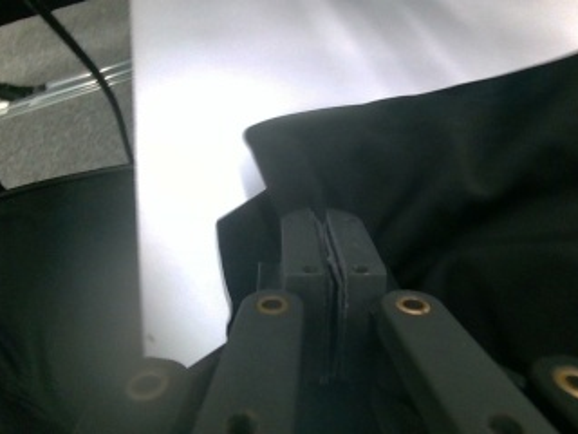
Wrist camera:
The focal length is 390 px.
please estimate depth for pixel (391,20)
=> approximately 182 mm
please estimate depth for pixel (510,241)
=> approximately 108 mm
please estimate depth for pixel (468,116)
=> approximately 138 mm
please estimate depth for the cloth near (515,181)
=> approximately 119 mm
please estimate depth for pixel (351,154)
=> approximately 129 mm
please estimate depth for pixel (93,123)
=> approximately 1134 mm
